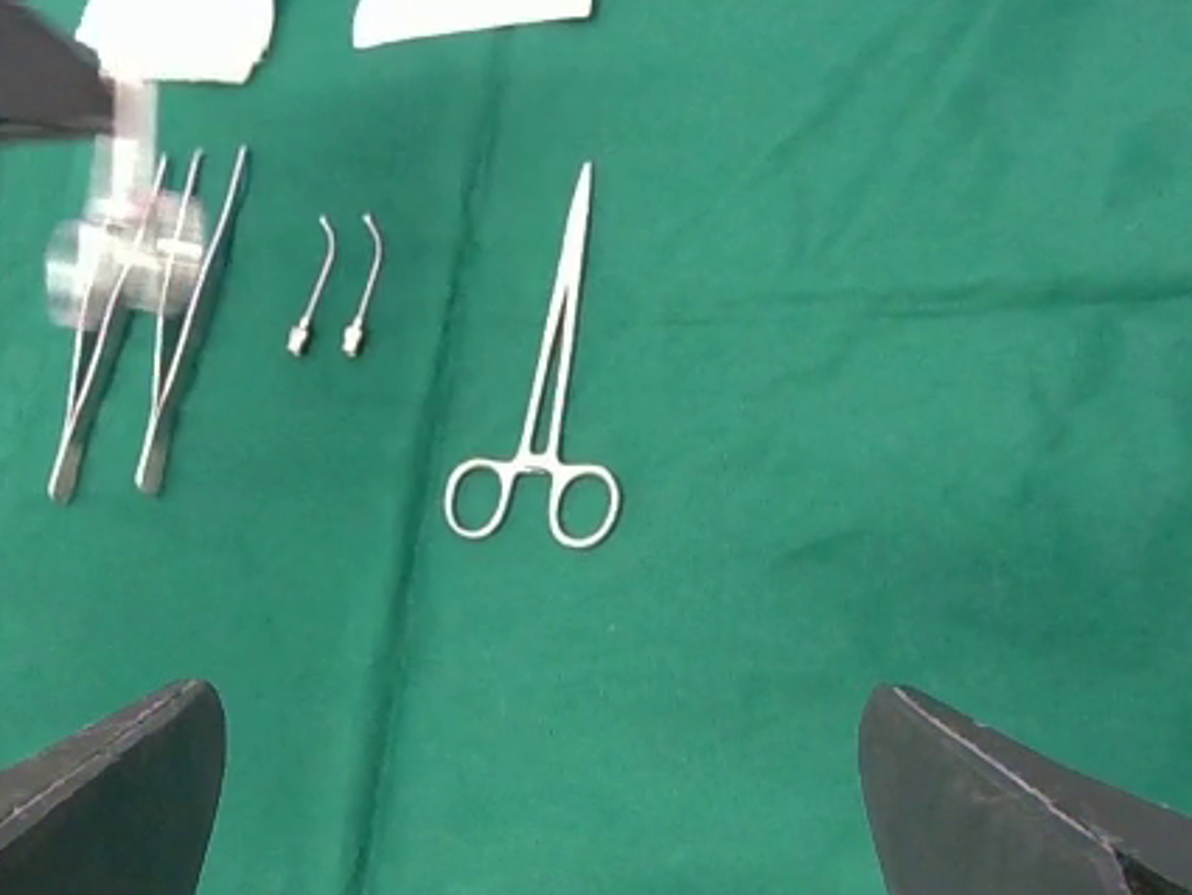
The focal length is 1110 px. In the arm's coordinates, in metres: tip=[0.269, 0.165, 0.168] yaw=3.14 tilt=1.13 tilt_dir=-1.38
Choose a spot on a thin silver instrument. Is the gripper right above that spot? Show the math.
Thin silver instrument: pixel (537, 455)
Spot straight below the gripper: (761, 745)
Offset right in the picture ≈ -0.065 m
Offset up in the picture ≈ 0.089 m
Picture right, in the arm's axes = (cos(yaw), sin(yaw)) = (cos(3.14), sin(3.14)) = (-1.000, 0.002)
Picture up, in the arm's axes = (-sin(yaw), cos(yaw)) = (-0.002, -1.000)
Move = offset right · picture right + offset up · picture up = -0.065 · (-1.000, 0.002) + 0.089 · (-0.002, -1.000) = (0.065, -0.089) m
Goal = tip + move = (0.269, 0.165) + (0.065, -0.089) = (0.334, 0.076) m
Distance to move = √(0.065² + (-0.089)²) = 0.110 m
Lined up (within 0.02 m)? 0.110 ≥ 0.02, so no
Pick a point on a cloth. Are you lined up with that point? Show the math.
Cloth: pixel (1011, 380)
Spot straight below the gripper: (761, 745)
Offset right in the picture ≈ 0.072 m
Offset up in the picture ≈ 0.096 m
Picture right, in the arm's axes = (cos(yaw), sin(yaw)) = (cos(3.14), sin(3.14)) = (-1.000, 0.002)
Picture up, in the arm's axes = (-sin(yaw), cos(yaw)) = (-0.002, -1.000)
Move = offset right · picture right + offset up · picture up = 0.072 · (-1.000, 0.002) + 0.096 · (-0.002, -1.000) = (-0.072, -0.096) m
Goal = tip + move = (0.269, 0.165) + (-0.072, -0.096) = (0.197, 0.069) m
Distance to move = √((-0.072)² + (-0.096)²) = 0.120 m
Lined up (within 0.02 m)? 0.120 ≥ 0.02, so no
